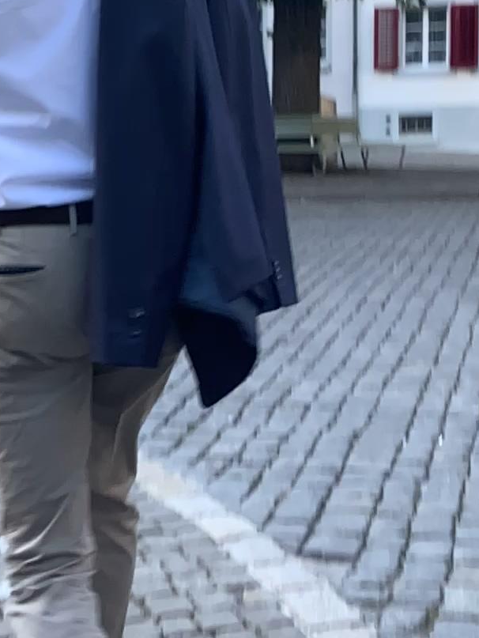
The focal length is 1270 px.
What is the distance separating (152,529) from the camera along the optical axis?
11.9 ft

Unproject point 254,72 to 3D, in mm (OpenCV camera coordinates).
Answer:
(21, -358, 1836)

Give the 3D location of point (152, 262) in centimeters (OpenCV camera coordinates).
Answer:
(-12, -8, 176)

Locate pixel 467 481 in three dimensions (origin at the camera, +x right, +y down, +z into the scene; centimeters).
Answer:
(72, 51, 401)

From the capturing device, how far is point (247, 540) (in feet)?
11.7

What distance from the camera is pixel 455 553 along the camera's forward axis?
345 centimetres

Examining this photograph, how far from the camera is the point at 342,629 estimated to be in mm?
2996

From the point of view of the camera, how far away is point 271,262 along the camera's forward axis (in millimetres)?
1727

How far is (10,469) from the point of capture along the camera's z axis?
1814mm

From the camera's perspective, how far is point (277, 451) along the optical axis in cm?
441

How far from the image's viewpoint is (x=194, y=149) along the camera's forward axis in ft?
5.63

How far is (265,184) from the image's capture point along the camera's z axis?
1795 millimetres
